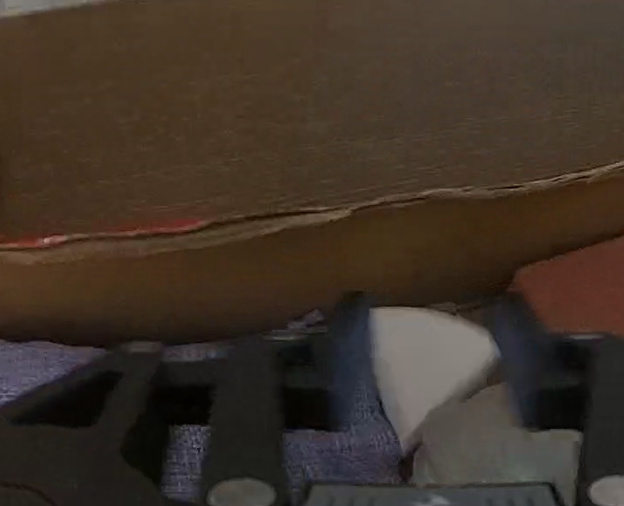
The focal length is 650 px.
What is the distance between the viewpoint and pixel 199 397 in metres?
0.10

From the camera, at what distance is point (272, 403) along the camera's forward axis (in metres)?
0.09

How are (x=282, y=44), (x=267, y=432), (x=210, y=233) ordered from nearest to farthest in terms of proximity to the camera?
1. (x=267, y=432)
2. (x=210, y=233)
3. (x=282, y=44)

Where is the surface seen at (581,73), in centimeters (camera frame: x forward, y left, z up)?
(31.7, -14.3, 9.5)

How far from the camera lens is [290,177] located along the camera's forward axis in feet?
0.85

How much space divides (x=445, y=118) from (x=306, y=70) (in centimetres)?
7.0

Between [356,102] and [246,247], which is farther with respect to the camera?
[356,102]

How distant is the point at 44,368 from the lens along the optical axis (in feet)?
0.54

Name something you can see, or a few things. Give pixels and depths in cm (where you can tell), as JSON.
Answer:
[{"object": "cardboard box", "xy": [309, 261], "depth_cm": 17.9}, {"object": "white foam wedge", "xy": [431, 374]}, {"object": "lavender cloth", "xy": [5, 383]}]

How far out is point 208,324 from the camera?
190mm

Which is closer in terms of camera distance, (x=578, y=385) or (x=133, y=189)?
(x=578, y=385)

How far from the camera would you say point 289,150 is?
10.56 inches

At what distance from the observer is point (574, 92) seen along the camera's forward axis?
1.008ft

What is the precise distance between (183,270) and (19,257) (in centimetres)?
4.4

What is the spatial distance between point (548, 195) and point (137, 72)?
19.9cm

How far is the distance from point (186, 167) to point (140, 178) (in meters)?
0.02

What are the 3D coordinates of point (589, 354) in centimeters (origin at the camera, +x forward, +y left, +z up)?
(9.5, -4.3, -1.7)

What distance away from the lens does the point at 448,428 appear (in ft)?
0.51
